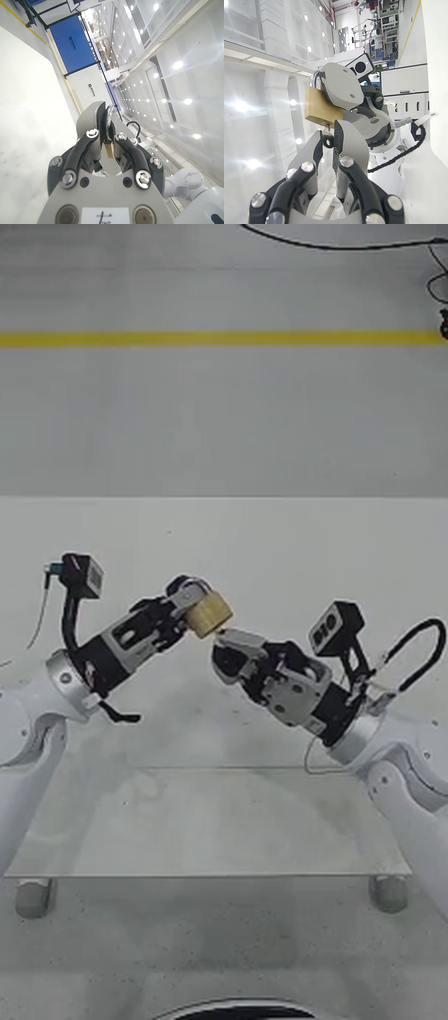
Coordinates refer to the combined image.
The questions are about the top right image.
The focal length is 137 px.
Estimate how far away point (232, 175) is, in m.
3.14
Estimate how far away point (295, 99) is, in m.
4.93
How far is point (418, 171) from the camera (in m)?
2.75
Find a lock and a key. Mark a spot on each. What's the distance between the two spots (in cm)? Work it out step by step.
Lock: at (322, 106), depth ≈ 15.6 cm
Key: at (327, 139), depth ≈ 14.8 cm
Offset in the image plane ≈ 3.7 cm
Depth offset = 15.6 − 14.8 = 0.8 cm
Distance = √(offset in the image plane² + depth offset²) = √(3.7² + 0.8²) = 3.8 cm
